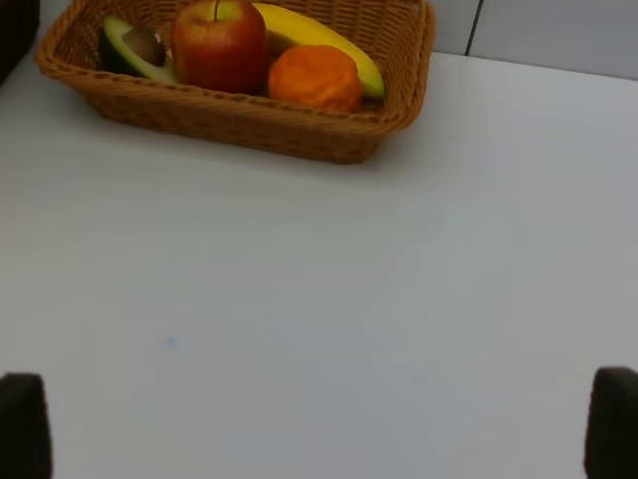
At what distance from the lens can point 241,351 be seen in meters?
0.436

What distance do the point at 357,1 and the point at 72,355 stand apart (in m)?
0.389

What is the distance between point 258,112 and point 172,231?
0.353ft

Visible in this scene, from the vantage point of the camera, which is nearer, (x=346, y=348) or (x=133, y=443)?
(x=133, y=443)

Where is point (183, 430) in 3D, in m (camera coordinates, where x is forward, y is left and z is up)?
(0.397, 0.078, -0.110)

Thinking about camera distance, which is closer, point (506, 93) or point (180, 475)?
point (180, 475)

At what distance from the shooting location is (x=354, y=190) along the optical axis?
542 mm

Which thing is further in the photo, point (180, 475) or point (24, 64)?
point (24, 64)

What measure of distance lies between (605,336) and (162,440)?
29.4 cm

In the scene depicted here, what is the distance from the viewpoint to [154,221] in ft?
1.653

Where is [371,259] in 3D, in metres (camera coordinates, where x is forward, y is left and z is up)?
(0.495, -0.038, -0.015)

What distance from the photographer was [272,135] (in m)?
0.535

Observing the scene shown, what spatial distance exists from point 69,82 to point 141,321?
193 millimetres

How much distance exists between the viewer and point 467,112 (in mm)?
621

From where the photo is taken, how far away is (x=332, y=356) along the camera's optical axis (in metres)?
0.438

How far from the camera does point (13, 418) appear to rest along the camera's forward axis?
0.098m

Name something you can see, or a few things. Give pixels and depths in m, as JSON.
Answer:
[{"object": "tan basket", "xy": [234, 137], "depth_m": 0.549}]

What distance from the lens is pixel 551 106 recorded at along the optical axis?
2.084ft
